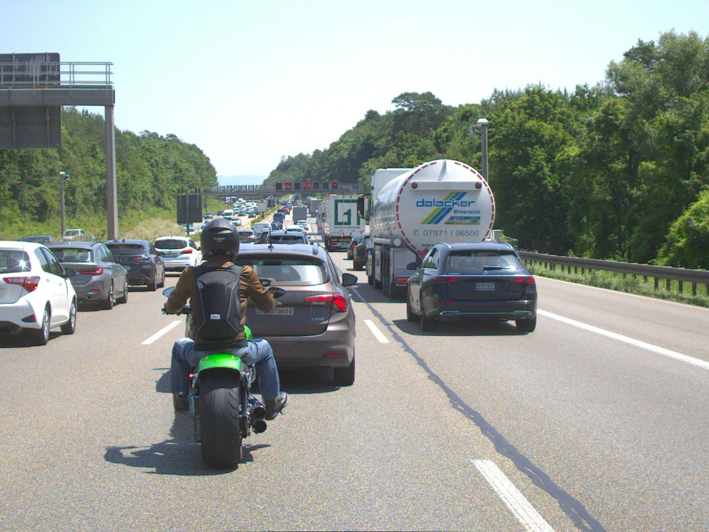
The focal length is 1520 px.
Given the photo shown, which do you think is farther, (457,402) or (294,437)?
(457,402)

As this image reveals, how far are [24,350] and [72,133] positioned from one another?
4522 cm

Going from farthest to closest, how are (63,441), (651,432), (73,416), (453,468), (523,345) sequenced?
1. (523,345)
2. (73,416)
3. (651,432)
4. (63,441)
5. (453,468)

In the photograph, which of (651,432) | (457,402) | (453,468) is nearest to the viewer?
(453,468)

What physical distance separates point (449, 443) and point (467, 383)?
486 cm

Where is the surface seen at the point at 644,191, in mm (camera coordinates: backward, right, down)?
(-79274, 15128, -3857)

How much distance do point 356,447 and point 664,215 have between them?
69153 millimetres

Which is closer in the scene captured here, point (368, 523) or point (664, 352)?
point (368, 523)

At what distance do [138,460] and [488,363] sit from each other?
8897mm

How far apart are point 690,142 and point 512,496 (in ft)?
230

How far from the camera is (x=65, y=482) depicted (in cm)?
962

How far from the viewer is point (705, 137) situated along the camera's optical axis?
76.2 metres

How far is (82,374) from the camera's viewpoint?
56.0 ft

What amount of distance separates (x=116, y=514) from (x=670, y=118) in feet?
238

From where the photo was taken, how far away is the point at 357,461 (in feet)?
34.8

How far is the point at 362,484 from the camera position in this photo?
374 inches

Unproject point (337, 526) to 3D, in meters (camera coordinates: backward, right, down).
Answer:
(-8.14, -0.09, 1.39)

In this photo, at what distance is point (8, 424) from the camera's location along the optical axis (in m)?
12.5

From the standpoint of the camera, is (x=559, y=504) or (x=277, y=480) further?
(x=277, y=480)

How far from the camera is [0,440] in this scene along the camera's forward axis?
11592 mm

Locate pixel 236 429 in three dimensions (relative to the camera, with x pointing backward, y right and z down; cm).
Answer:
(-954, -74, 102)

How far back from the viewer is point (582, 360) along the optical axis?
19374 mm

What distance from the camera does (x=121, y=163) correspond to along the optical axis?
208 ft
